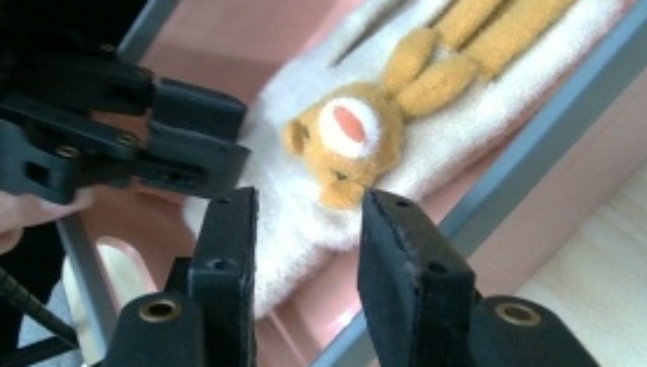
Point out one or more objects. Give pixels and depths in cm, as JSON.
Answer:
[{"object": "glove", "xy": [419, 87], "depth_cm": 19.1}]

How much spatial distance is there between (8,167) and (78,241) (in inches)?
2.73

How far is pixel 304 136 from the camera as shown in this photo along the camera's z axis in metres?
0.193

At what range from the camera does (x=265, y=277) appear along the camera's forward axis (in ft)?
0.686

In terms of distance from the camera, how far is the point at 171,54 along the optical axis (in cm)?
25.5

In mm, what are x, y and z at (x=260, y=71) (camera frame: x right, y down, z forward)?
(-37, -65, 294)

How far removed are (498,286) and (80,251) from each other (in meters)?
0.166

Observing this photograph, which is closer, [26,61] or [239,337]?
[239,337]

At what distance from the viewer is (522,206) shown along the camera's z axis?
14.3 cm

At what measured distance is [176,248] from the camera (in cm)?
25.6

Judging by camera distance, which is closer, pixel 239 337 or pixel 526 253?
pixel 239 337

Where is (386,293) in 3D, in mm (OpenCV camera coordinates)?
(10, 18, 86)

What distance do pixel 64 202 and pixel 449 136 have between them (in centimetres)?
13.5

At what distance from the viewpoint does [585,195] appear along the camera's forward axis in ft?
0.550

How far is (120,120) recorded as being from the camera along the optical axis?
24.0cm

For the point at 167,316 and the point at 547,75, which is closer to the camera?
the point at 167,316

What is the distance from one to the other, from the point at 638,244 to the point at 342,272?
105 millimetres

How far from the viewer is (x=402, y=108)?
19.3cm
